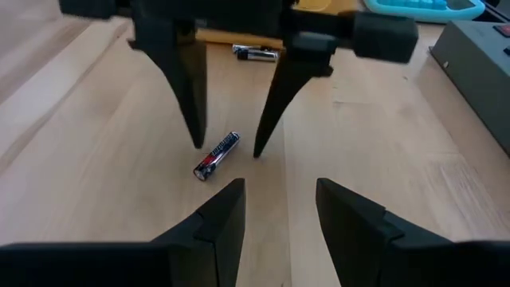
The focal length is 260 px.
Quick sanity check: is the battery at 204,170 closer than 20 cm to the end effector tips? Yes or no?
Yes
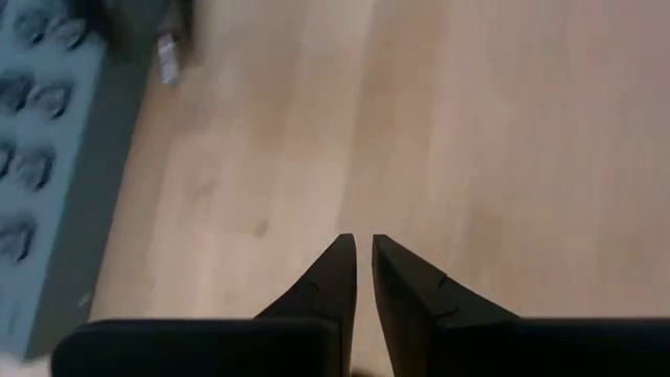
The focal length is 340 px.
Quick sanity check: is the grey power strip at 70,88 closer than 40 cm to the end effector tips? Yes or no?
Yes
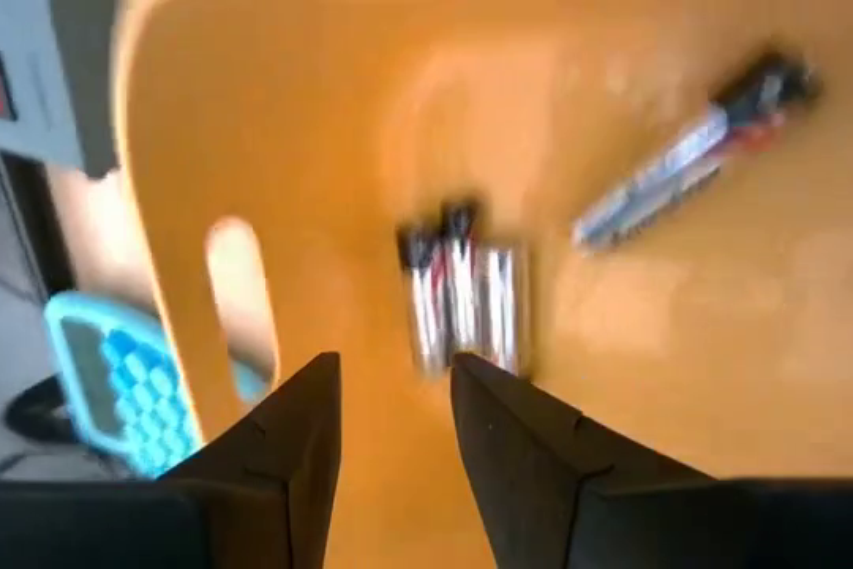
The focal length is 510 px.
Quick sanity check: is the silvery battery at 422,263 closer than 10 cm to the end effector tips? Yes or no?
Yes
